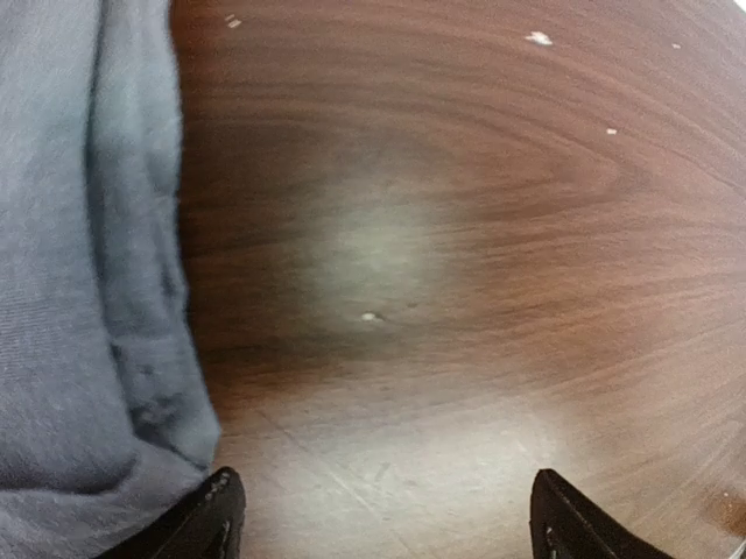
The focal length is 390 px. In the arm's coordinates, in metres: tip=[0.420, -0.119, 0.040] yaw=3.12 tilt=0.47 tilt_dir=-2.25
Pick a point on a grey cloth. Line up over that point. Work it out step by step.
Grey cloth: pixel (110, 424)
Going straight down, the gripper lands at: (355, 440)
Offset right in the picture ~ -0.072 m
Offset up in the picture ~ 0.018 m
Picture right, in the arm's axes = (cos(yaw), sin(yaw)) = (cos(3.12), sin(3.12)) = (-1.000, 0.022)
Picture up, in the arm's axes = (-sin(yaw), cos(yaw)) = (-0.022, -1.000)
Move = offset right * picture right + offset up * picture up = -0.072 * (-1.000, 0.022) + 0.018 * (-0.022, -1.000) = (0.072, -0.020) m
New position = tip + move = (0.420, -0.119) + (0.072, -0.020) = (0.492, -0.139) m
Distance to move = sqrt(0.072**2 + (-0.020)**2) = 0.075 m
Lined up before the move (within 0.02 m)? 0.075 >= 0.02, so no
